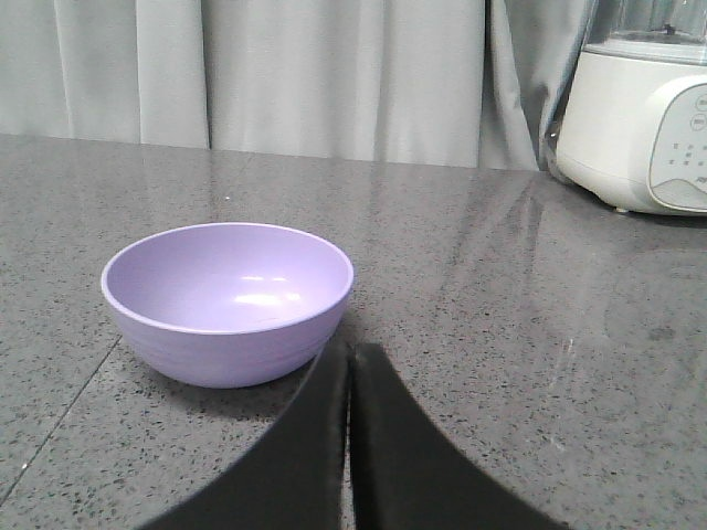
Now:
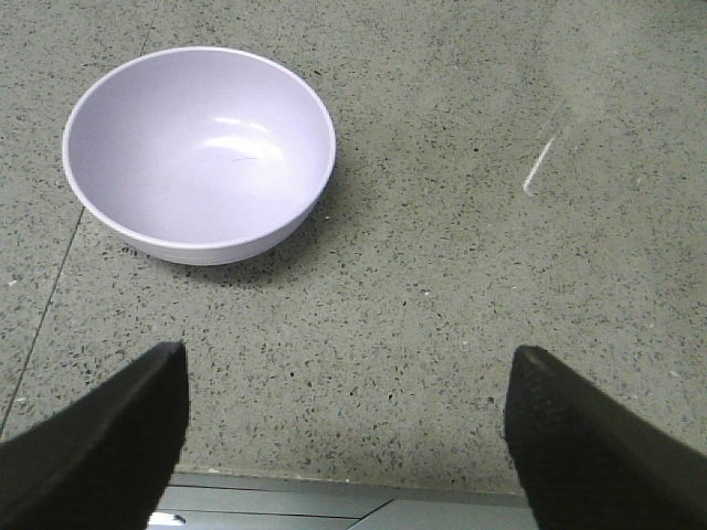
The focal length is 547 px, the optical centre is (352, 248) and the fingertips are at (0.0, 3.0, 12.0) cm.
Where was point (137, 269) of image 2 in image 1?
[149, 408]
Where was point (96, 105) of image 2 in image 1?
[138, 256]
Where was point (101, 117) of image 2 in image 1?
[140, 266]
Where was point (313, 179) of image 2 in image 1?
[332, 292]
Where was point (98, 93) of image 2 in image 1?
[141, 247]
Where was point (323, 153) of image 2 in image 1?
[340, 277]
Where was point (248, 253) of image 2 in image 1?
[272, 361]
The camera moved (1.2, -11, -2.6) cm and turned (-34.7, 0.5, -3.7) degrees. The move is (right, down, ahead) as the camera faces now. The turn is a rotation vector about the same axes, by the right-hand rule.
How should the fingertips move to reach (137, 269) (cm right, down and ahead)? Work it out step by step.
Same point in image 1: (149, 408)
Lens distortion: small
Corrected for the turn = (149, 408) rotated by (34.7, -0.5, 3.7) degrees = (141, 52)
Shift in y = 52 − 269 = -217 px
Pixels from centre = 52 − 248 = -196 px
Depth = (focal length × move down − pixels from centre × move ahead) / shift = (547 × (-11) − (-196) × (-2.6)) / (-217) = (-6017 − 509.6) / (-217) = -6526.6 / (-217) = 30.1 cm
Right of the camera = (x − centre x) × depth / focal length = (137 − 352) × 30.1 / 547 = -11.8 cm
Down from the camera = (y − centre y) × depth / focal length = (269 − 248) × 30.1 / 547 = 1.2 cm
From the fingertips = (right, down, depth) − fingertips = (-11.8, 1.2, 30.1) − (0.0, 3.0, 12.0) = (-11.8, -1.8, 18.1) cm
Between the fingers? no
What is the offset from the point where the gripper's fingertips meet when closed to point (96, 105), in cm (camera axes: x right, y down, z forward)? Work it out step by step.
Same point in image 1: (138, 256)
Lens distortion: small
Corrected for the turn = (138, 256) rotated by (34.7, -0.5, 3.7) degrees = (98, -139)
Shift in y = -139 − 105 = -244 px
Pixels from centre = -139 − 248 = -387 px
Depth = (focal length × move down − pixels from centre × move ahead) / shift = (547 × (-11) − (-387) × (-2.6)) / (-244) = (-6017 − 1006.2) / (-244) = -7023.2 / (-244) = 28.8 cm
Right of the camera ≈ -13.3 cm
Down from the camera ≈ -7.4 cm
From the fingertips = (right, down, depth) − fingertips = (-13.3, -7.4, 28.8) − (0.0, 3.0, 12.0) = (-13.3, -10.4, 16.8) cm
Between the fingers? no
